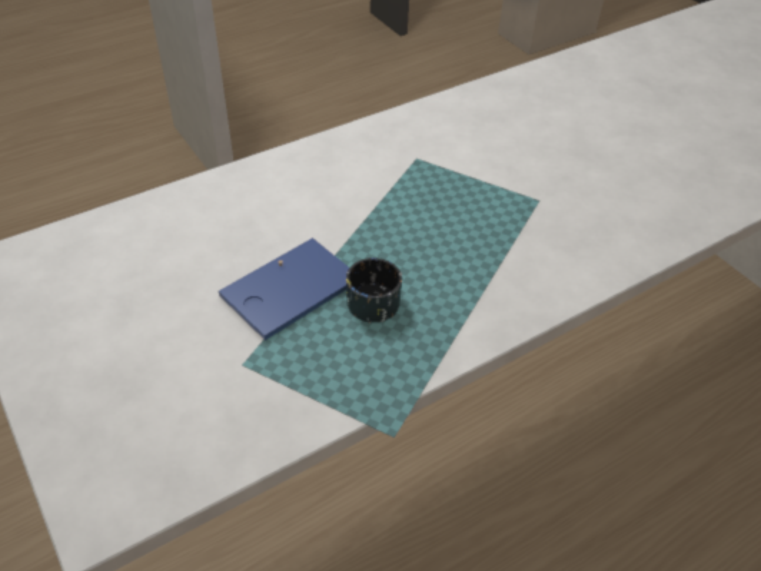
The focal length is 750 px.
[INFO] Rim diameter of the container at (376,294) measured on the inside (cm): 6 cm
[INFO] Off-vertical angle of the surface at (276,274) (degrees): 90°
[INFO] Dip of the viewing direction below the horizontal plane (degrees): 46°
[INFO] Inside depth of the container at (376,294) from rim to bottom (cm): 4 cm
